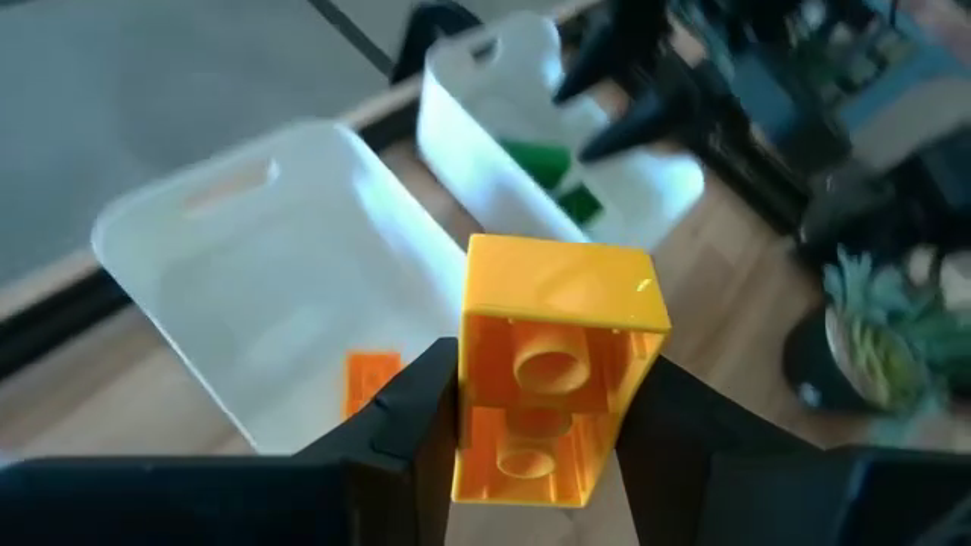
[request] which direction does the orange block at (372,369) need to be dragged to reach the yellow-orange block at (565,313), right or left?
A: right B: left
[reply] A: right
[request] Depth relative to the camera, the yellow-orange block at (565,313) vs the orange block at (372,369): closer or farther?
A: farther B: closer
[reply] B: closer
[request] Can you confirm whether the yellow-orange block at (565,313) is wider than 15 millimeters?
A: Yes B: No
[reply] A: Yes
